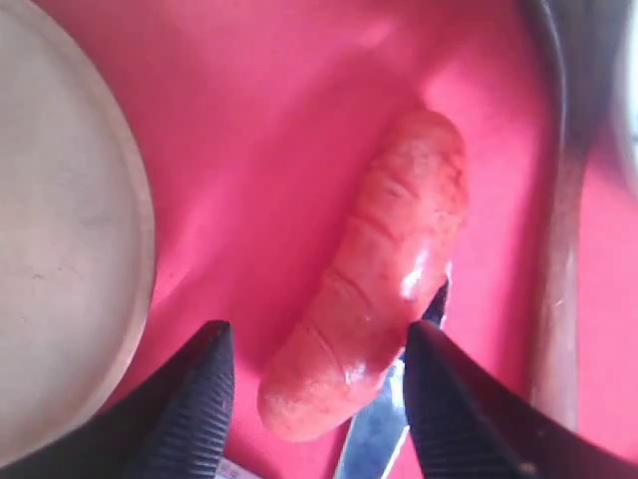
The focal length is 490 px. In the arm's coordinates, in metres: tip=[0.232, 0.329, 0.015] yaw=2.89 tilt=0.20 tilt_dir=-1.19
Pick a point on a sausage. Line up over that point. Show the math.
Sausage: at (380, 279)
Where the gripper would land: (324, 351)
Error right in the picture ≈ 0.013 m
Error up in the picture ≈ 0.019 m
Picture right, in the arm's axes = (cos(yaw), sin(yaw)) = (cos(2.89), sin(2.89)) = (-0.969, 0.249)
Picture up, in the arm's axes = (-sin(yaw), cos(yaw)) = (-0.249, -0.969)
Move = error right · picture right + error up · picture up = 0.013 · (-0.969, 0.249) + 0.019 · (-0.249, -0.969) = (-0.017, -0.015) m
New position = tip + move = (0.232, 0.329) + (-0.017, -0.015) = (0.215, 0.314) m
Distance to move = √((-0.017)² + (-0.015)²) = 0.023 m
Lined up before the move (within 0.02 m)? 0.023 ≥ 0.02, so no
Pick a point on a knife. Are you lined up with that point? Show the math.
Knife: at (372, 445)
Where the gripper would land: (324, 351)
Error right in the picture ≈ 0.013 m
Error up in the picture ≈ -0.039 m
Picture right, in the arm's axes = (cos(yaw), sin(yaw)) = (cos(2.89), sin(2.89)) = (-0.969, 0.249)
Picture up, in the arm's axes = (-sin(yaw), cos(yaw)) = (-0.249, -0.969)
Move = error right · picture right + error up · picture up = 0.013 · (-0.969, 0.249) + (-0.039) · (-0.249, -0.969) = (-0.003, 0.041) m
New position = tip + move = (0.232, 0.329) + (-0.003, 0.041) = (0.229, 0.370) m
Distance to move = √((-0.003)² + 0.041²) = 0.041 m
Lined up (within 0.02 m)? 0.041 ≥ 0.02, so no
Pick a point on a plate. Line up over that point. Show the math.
Plate: at (60, 249)
Where the gripper would land: (324, 351)
Error right in the picture ≈ -0.079 m
Error up in the picture ≈ 0.018 m
Picture right, in the arm's axes = (cos(yaw), sin(yaw)) = (cos(2.89), sin(2.89)) = (-0.969, 0.249)
Picture up, in the arm's axes = (-sin(yaw), cos(yaw)) = (-0.249, -0.969)
Move = error right · picture right + error up · picture up = -0.079 · (-0.969, 0.249) + 0.018 · (-0.249, -0.969) = (0.072, -0.037) m
New position = tip + move = (0.232, 0.329) + (0.072, -0.037) = (0.304, 0.292) m
Distance to move = √(0.072² + (-0.037)²) = 0.081 m
Lined up before the move (within 0.02 m)? 0.081 ≥ 0.02, so no
